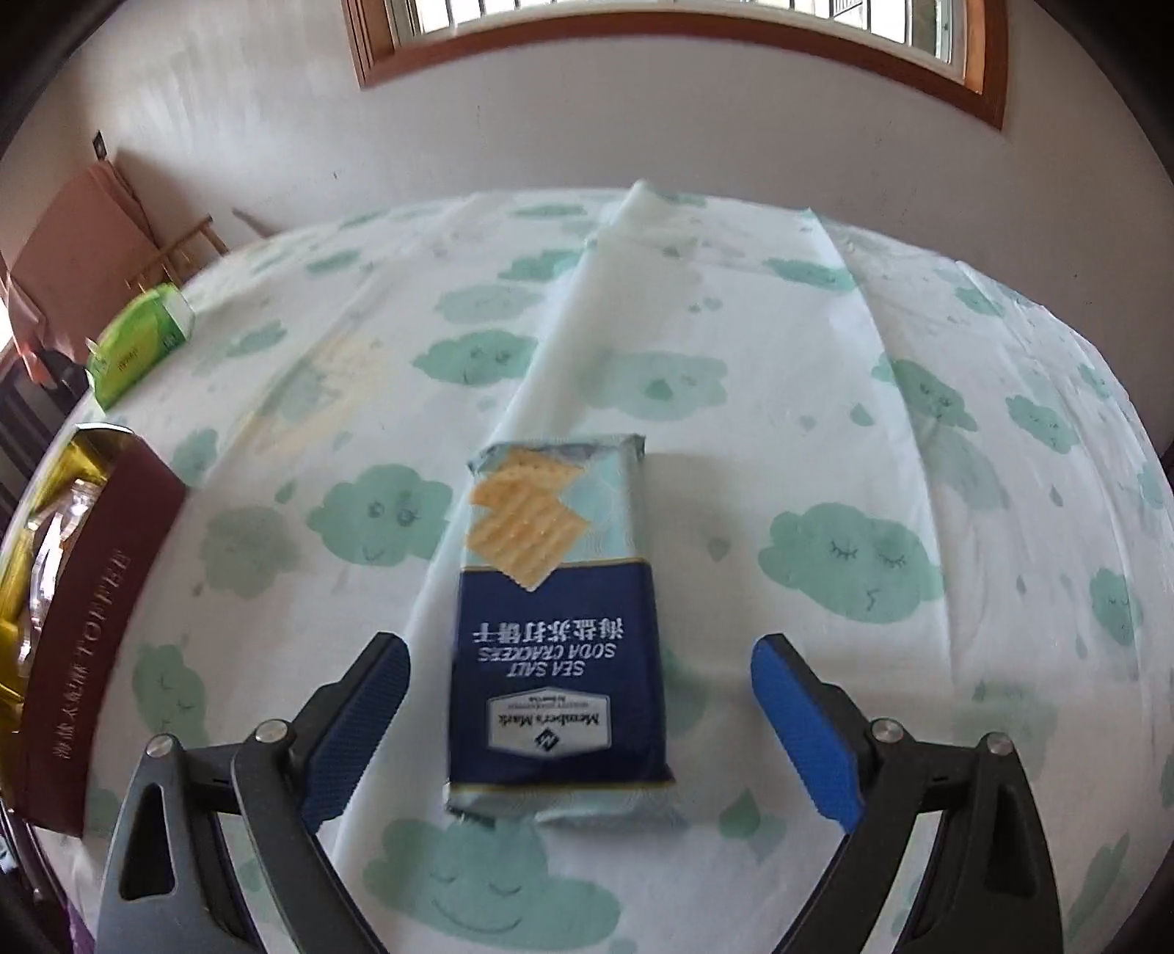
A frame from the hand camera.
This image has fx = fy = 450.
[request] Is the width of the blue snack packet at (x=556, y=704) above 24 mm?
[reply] Yes.
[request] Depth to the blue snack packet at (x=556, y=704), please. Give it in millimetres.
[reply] I'd estimate 102 mm.
